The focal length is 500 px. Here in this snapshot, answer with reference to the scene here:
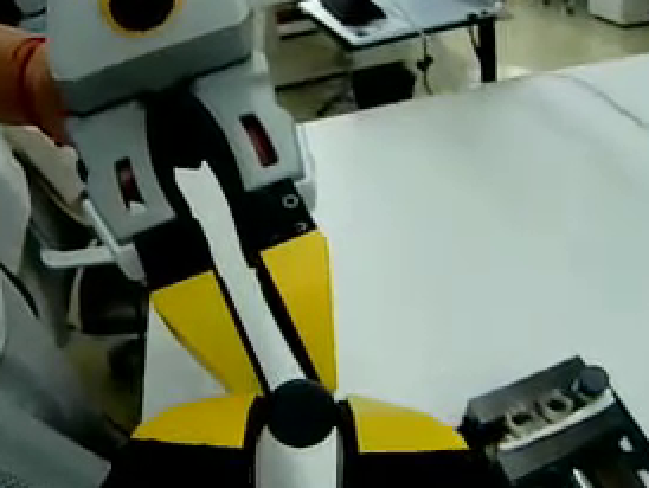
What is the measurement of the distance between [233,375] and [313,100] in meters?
2.76

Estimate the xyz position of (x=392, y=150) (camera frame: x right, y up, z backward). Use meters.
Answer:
(0.083, 0.112, -0.602)

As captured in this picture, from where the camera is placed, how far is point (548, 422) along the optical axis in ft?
0.81

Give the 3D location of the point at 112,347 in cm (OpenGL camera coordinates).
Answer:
(-49.5, -26.1, -111.0)

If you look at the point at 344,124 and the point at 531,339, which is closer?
the point at 531,339

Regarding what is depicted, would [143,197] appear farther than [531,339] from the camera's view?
No

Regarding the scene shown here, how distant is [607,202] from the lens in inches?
17.94

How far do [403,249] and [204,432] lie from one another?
14.96 inches

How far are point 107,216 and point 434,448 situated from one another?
0.12m

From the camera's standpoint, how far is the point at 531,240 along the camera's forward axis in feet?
1.43

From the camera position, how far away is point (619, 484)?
8.89 inches

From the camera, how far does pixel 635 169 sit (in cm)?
48.9

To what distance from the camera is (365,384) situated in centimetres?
34.8

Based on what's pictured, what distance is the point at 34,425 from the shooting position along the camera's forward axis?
10.06 inches

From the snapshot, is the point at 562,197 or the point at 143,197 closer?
the point at 143,197

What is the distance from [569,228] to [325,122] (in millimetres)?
378

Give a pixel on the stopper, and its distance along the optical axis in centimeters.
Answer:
(292, 415), 12.4 centimeters

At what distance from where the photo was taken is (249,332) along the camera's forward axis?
402 mm
